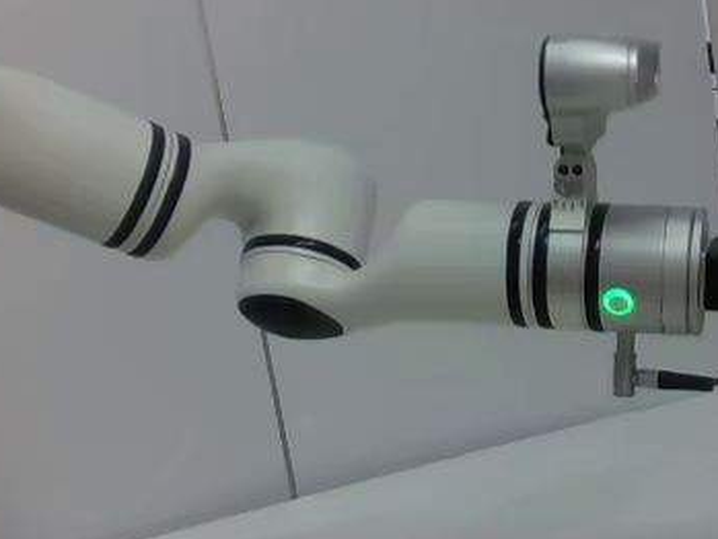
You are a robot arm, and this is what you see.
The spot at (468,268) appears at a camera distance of 54.2 cm.
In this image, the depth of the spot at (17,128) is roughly 54.4 cm.
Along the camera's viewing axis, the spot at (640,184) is 99.7 cm out.
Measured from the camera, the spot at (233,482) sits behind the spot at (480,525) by 13.5 cm.
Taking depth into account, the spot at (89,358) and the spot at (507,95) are 36.8 cm apart.
